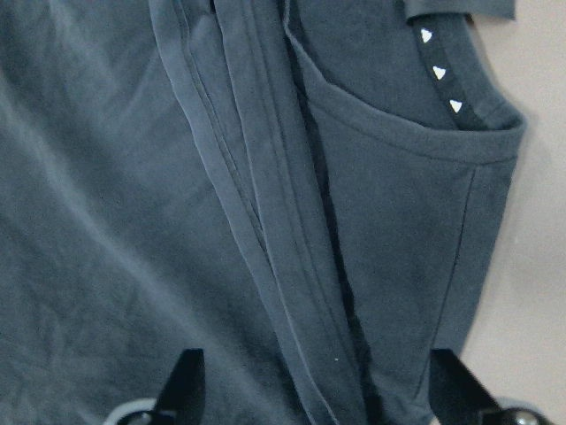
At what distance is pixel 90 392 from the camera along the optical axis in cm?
29.1

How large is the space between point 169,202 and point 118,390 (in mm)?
140

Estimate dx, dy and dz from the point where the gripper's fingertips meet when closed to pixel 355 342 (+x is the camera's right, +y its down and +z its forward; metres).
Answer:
(0.030, 0.019, 0.084)

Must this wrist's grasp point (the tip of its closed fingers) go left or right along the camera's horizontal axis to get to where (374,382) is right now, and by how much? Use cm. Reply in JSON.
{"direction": "right", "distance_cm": 4.0}

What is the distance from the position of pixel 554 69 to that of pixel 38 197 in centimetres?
33.4

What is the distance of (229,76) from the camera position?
0.235 meters

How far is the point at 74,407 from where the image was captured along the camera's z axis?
292 mm

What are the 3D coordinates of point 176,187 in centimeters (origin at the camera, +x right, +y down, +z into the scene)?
(-7.4, -1.5, 27.2)

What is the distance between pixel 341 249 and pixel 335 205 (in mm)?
26

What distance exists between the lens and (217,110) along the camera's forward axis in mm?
244

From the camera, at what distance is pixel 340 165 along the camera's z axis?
0.786 feet

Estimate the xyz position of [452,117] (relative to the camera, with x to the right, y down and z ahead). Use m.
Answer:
(0.091, -0.051, 0.226)

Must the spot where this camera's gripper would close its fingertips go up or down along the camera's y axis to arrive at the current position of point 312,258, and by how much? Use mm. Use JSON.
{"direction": "up", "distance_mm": 32}

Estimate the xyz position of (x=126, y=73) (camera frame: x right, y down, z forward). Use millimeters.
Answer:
(-106, -89, 267)

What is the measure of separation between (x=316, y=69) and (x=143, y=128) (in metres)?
0.120

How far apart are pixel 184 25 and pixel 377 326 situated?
0.699ft

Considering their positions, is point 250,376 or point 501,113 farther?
point 250,376

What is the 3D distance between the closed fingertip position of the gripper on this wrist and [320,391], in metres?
0.094

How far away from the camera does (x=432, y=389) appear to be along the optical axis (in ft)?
0.498

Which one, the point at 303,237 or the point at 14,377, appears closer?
the point at 303,237

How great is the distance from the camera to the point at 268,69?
22.9 cm

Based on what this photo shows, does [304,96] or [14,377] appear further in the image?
[14,377]

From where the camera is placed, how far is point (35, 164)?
28.8cm

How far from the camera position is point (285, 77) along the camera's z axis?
230 mm

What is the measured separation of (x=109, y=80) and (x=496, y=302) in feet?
0.904
